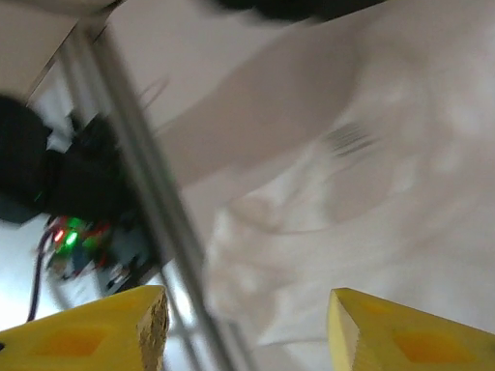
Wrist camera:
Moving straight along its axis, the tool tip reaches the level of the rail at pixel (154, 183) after 22.7 centimeters.
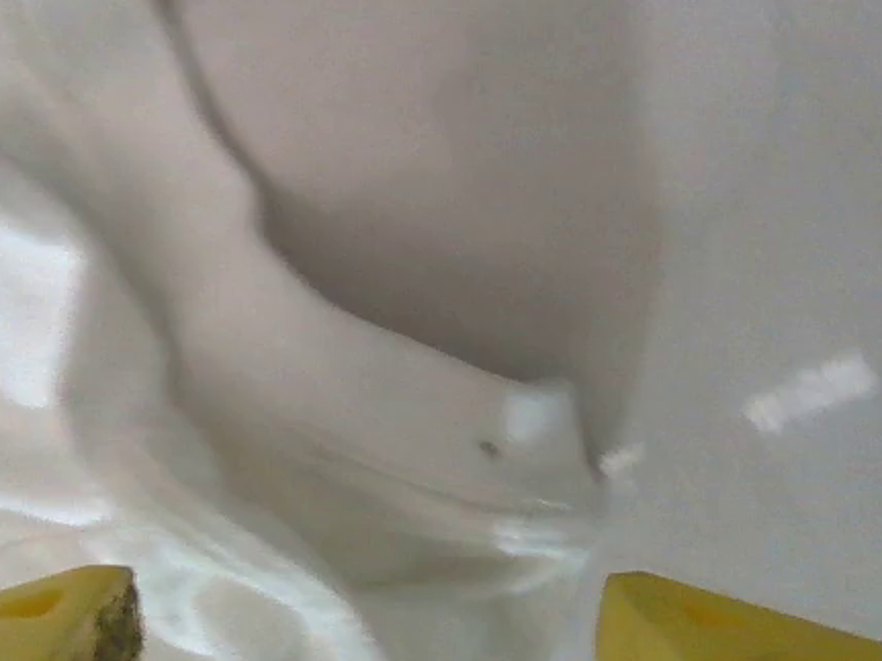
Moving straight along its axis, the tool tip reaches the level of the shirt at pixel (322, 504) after 4.6 centimeters.
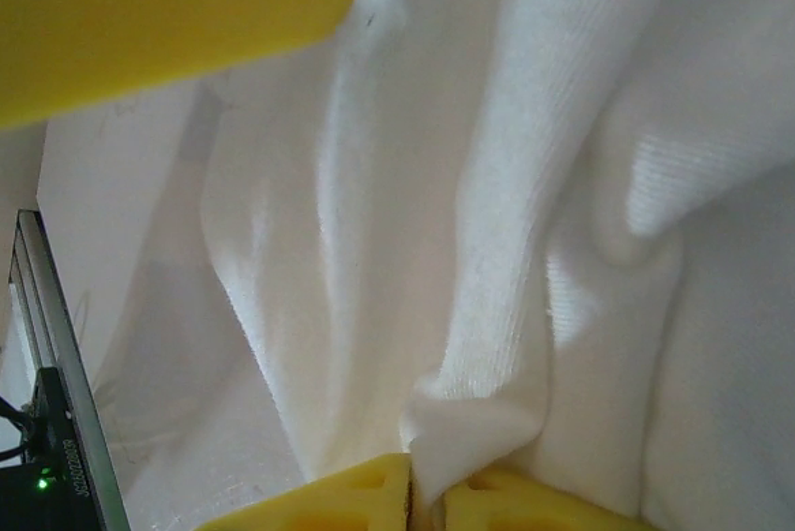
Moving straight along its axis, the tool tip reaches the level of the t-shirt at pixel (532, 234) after 0.7 centimeters.
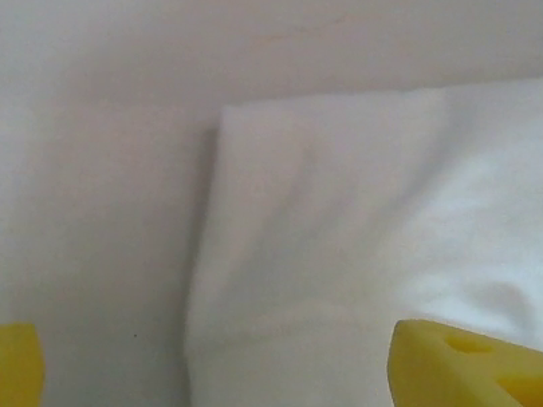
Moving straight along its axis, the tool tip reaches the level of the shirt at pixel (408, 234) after 6.5 centimeters.
